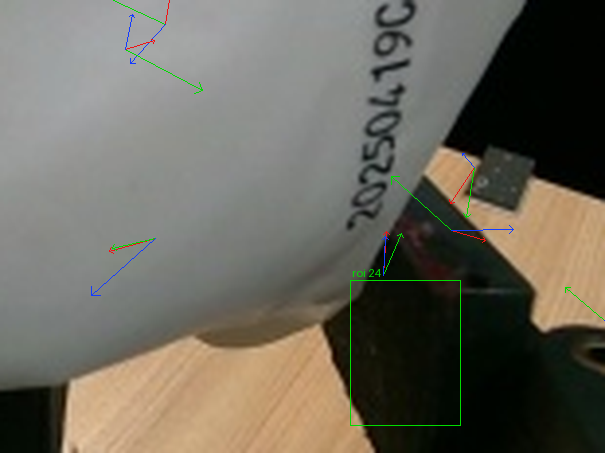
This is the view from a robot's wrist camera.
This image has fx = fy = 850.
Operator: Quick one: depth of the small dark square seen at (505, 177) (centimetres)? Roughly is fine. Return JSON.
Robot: {"estimate_cm": 39}
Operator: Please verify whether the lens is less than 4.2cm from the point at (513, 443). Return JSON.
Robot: {"estimate": false}
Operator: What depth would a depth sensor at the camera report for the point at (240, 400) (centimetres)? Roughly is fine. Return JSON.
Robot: {"estimate_cm": 25}
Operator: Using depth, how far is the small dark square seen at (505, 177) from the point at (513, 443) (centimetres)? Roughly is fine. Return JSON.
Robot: {"estimate_cm": 31}
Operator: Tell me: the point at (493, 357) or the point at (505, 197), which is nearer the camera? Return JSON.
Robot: {"estimate": "point at (493, 357)"}
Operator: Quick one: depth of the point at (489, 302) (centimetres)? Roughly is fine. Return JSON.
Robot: {"estimate_cm": 8}
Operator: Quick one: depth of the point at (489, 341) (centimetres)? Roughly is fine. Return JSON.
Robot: {"estimate_cm": 8}
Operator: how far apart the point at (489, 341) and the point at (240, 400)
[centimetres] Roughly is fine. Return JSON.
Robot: {"estimate_cm": 18}
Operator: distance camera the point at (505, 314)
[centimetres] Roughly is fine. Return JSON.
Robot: {"estimate_cm": 8}
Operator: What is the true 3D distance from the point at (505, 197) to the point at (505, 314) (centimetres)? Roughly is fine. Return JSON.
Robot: {"estimate_cm": 30}
